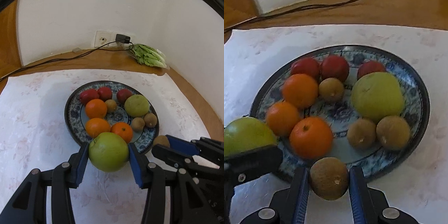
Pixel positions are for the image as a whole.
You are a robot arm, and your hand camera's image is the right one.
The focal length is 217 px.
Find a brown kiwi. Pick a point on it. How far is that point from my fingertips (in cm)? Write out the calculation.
Where the fingertips would meet: pixel (330, 176), depth ≈ 12.9 cm
Brown kiwi: pixel (329, 179), depth ≈ 11.2 cm
Ahead = object depth − fingertip depth = 11.2 − 12.9 = -1.7 cm
Right of the fingertips ≈ -0.1 cm
Down from the fingertips ≈ -0.4 cm
Distance = √(ahead² + right² + down²) = √((-1.7)² + (-0.1)² + (-0.4)²) = 1.7 cm
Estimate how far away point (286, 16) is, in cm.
41.9
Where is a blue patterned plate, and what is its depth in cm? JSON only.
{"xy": [417, 88], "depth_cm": 19.6}
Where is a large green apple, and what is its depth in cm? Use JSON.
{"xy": [244, 136], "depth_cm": 14.1}
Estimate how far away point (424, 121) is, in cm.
16.8
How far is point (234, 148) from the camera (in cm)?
13.9
